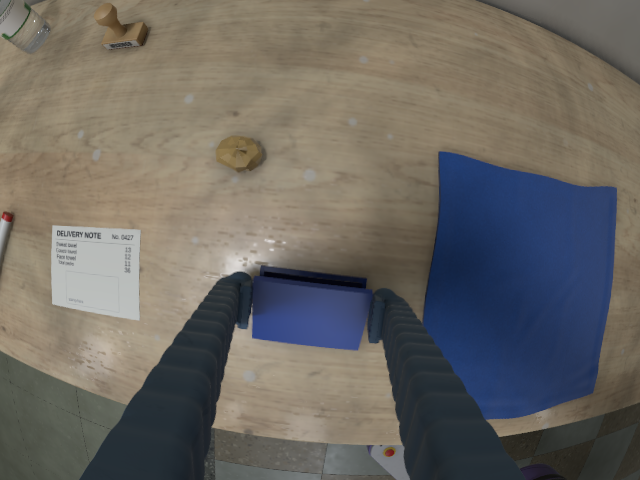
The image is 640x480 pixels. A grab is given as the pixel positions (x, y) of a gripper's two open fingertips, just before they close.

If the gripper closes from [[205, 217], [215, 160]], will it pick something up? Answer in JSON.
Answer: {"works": false, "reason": "finger_hits_object"}

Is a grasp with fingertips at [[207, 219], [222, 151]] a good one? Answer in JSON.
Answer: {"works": false, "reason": "finger_hits_object"}

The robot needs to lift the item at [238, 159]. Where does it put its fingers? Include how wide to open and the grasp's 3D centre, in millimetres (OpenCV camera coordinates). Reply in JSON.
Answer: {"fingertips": [[235, 182], [245, 130]], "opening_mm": 58, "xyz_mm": [-84, -88, 328]}

